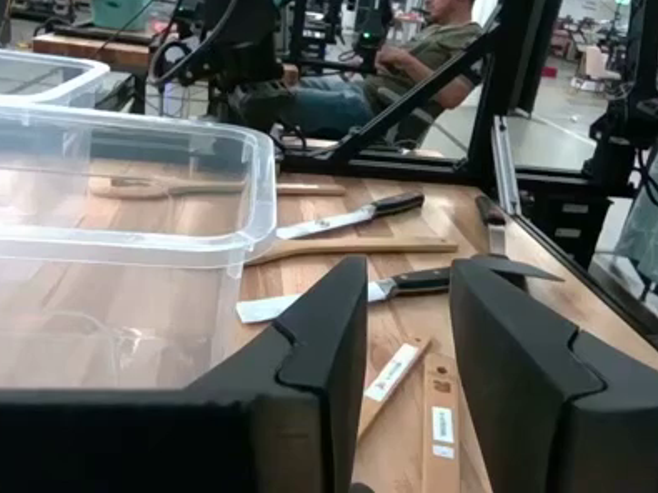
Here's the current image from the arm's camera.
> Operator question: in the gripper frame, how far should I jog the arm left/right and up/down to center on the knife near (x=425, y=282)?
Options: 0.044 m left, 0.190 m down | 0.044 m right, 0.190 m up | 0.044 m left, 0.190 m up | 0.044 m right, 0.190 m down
0.044 m right, 0.190 m down
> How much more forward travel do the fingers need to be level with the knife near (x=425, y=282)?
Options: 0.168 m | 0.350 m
0.350 m
